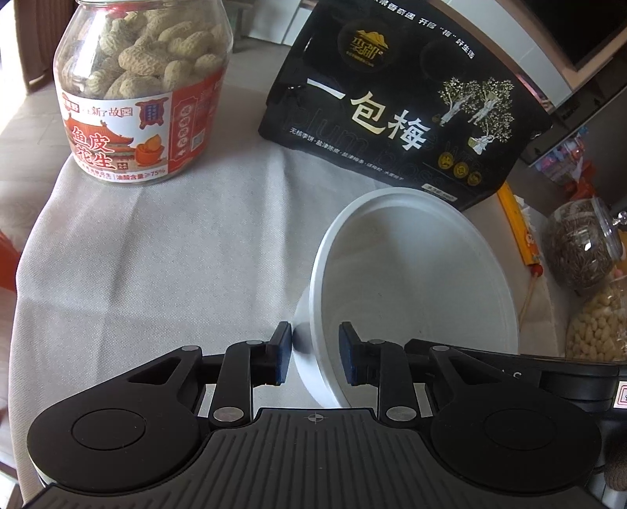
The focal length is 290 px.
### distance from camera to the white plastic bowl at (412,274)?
17.9 cm or so.

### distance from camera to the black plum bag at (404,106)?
20.3 cm or so.

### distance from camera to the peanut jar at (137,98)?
11.4 cm or so.

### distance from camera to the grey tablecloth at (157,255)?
16.4 cm or so.

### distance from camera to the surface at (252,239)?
19.6 cm or so.

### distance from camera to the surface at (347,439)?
5.3 cm or so.

